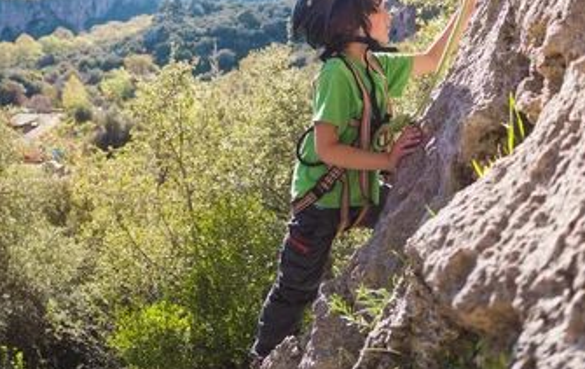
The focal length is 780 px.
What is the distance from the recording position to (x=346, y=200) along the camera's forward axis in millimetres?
4492

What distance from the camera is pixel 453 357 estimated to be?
3133 millimetres

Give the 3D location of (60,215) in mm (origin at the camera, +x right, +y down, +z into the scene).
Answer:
(-7188, 985, 23757)

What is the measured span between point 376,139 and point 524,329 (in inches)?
77.9

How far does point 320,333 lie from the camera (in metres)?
4.27

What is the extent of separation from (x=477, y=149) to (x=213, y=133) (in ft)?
41.4

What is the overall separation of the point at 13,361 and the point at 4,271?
301cm

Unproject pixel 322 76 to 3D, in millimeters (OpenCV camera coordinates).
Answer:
(158, -586, 4247)

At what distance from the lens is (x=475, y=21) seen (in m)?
4.49

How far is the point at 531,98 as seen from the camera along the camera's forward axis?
359cm

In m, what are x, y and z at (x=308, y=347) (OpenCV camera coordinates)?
(0.08, 0.89, 4.38)

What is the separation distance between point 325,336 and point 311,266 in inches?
22.5

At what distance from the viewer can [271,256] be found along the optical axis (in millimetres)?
9563

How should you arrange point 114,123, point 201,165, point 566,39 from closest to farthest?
point 566,39 → point 201,165 → point 114,123

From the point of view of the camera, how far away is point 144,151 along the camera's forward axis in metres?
16.9

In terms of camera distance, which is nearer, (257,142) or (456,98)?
(456,98)

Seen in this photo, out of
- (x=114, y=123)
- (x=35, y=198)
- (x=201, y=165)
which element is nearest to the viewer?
(x=201, y=165)

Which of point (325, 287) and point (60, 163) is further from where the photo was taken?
point (60, 163)

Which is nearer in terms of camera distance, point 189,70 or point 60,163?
point 189,70

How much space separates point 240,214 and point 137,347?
81.7 inches

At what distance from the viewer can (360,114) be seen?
434 centimetres

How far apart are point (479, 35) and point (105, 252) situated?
1130 cm

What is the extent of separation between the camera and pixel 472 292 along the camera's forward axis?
2848mm
